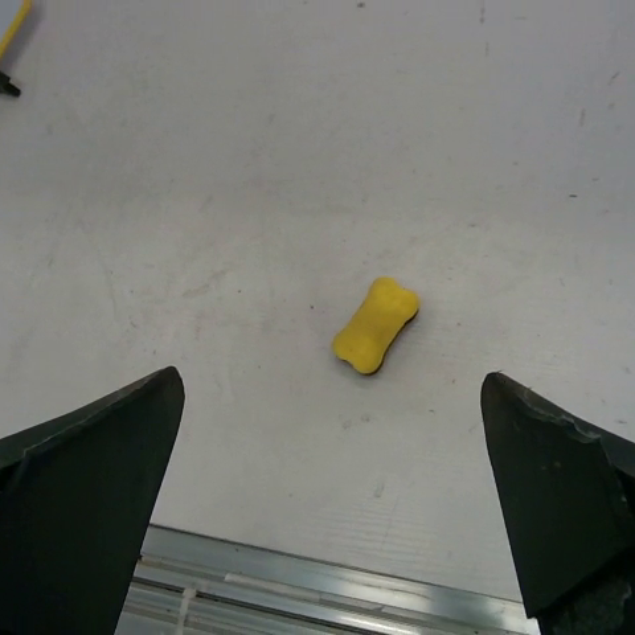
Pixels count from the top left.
Does this frame include the eraser? Reply YES or NO.
Answer:
YES.
